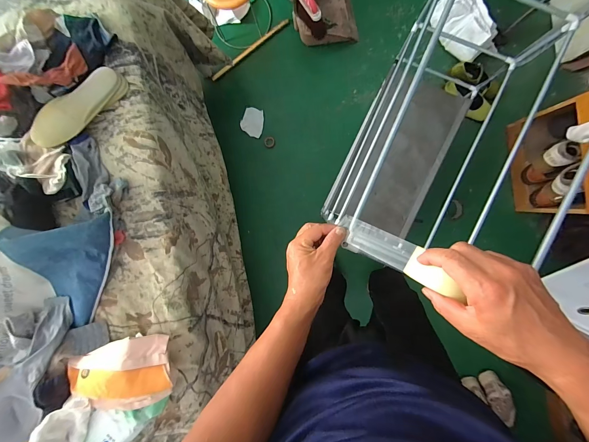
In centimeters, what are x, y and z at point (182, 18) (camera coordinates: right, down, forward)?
(-36.8, -66.2, 88.5)

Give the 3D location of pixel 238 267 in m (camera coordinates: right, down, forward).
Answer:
(-0.253, 0.207, 1.212)

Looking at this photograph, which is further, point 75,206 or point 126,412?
point 75,206

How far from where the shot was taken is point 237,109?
52.72 inches

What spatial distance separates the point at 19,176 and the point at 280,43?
117.3cm

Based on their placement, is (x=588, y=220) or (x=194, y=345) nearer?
(x=194, y=345)

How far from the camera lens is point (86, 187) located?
65.9 centimetres

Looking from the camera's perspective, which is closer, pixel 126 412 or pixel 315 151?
pixel 126 412

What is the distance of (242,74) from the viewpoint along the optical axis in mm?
1342

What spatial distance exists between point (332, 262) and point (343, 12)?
142.2 centimetres

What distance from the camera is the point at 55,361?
63.1 centimetres

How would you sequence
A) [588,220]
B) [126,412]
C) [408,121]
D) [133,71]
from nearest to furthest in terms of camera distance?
[126,412]
[133,71]
[408,121]
[588,220]

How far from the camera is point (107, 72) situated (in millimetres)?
648

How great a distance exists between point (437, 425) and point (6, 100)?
3.129 feet

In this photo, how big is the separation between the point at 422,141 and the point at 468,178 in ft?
1.752

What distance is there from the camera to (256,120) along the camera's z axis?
52.06 inches

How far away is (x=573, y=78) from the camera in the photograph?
1.244 m

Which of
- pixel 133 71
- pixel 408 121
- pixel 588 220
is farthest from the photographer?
pixel 588 220

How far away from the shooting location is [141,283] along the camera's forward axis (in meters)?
0.701

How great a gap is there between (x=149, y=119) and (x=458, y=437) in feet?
2.672

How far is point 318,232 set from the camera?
413 millimetres

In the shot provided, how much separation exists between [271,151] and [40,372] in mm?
1099

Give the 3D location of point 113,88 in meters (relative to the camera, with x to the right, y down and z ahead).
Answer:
(-0.444, -0.326, 0.664)
